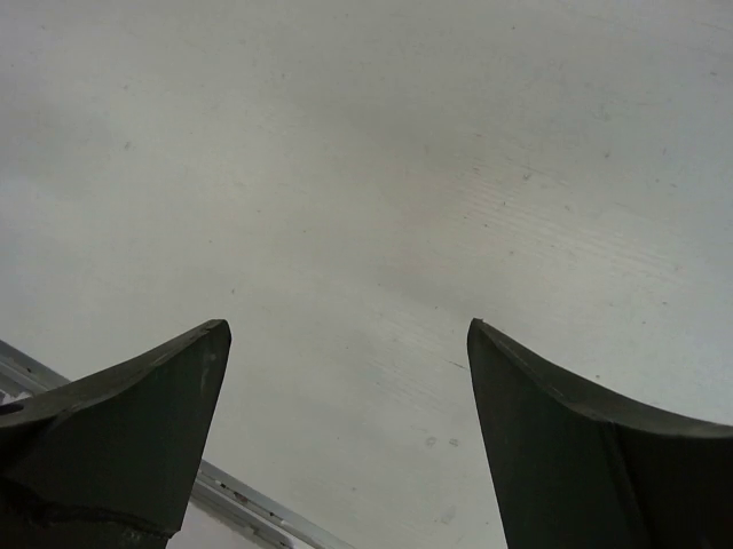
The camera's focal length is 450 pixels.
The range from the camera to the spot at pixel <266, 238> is 32 cm.
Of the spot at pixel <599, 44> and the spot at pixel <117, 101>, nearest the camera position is the spot at pixel <599, 44>.
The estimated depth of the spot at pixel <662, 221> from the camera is 26 cm.
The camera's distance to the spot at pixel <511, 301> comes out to 28 cm.
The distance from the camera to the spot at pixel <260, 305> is 33 cm.
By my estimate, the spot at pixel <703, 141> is 25 cm from the camera.
